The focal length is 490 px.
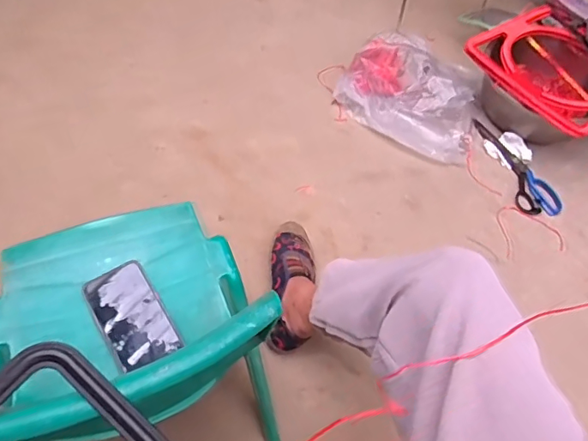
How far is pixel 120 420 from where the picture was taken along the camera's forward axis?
0.307 meters

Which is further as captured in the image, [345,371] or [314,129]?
[314,129]

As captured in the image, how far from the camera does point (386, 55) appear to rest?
4.047 ft

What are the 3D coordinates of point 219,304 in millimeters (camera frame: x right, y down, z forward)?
(-95, 108, 634)

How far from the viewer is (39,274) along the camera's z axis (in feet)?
2.047

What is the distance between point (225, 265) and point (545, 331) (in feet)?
2.159

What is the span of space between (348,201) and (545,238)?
43.0cm

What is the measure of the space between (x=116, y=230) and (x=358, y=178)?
1.918ft

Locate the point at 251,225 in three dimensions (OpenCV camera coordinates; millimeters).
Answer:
(-89, 10, 1034)

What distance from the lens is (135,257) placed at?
2.130ft

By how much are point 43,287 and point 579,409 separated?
2.962 ft

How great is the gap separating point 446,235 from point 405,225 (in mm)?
91

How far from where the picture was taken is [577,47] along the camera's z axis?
1.228 m

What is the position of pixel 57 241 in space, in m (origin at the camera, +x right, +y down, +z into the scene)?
(-0.312, 0.028, 0.648)

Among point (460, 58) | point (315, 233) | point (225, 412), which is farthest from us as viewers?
point (460, 58)

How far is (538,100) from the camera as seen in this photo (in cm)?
108.6

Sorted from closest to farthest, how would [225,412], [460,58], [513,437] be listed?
[513,437] < [225,412] < [460,58]

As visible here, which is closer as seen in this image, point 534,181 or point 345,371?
point 345,371

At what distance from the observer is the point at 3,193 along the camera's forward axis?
104.5cm

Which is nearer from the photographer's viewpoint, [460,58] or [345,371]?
[345,371]

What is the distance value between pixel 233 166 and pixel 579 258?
0.773 metres

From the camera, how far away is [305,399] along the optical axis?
831 mm

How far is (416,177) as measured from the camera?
43.26 inches
